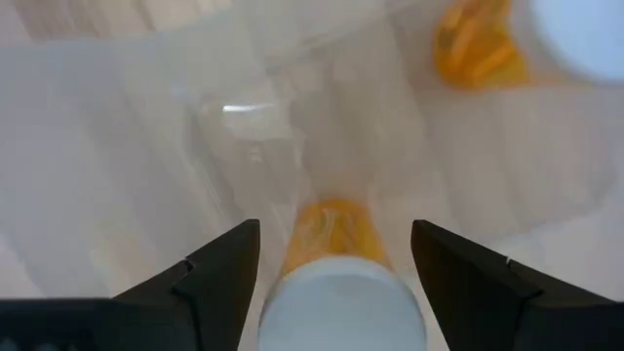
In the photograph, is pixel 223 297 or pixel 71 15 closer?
pixel 223 297

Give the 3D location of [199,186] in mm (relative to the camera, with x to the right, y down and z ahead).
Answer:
(-55, 4, 156)

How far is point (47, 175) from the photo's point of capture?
157 millimetres

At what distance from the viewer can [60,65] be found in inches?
5.74

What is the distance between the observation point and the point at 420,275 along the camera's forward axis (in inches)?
3.93

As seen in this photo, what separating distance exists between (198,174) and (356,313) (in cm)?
10.5

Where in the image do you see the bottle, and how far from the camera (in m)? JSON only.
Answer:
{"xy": [340, 283], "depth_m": 0.083}

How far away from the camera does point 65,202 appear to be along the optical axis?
160 mm

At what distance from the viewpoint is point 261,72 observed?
14.3 centimetres

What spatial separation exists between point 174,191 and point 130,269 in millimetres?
51

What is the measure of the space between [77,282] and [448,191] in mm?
200

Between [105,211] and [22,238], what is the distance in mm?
50

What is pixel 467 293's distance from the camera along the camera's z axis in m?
0.076

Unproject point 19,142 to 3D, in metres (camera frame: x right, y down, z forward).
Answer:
(-0.143, -0.018, 0.154)

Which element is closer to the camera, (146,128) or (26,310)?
(26,310)

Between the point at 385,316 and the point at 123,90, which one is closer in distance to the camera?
the point at 385,316

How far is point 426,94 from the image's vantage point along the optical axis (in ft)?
0.467

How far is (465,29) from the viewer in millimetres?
116
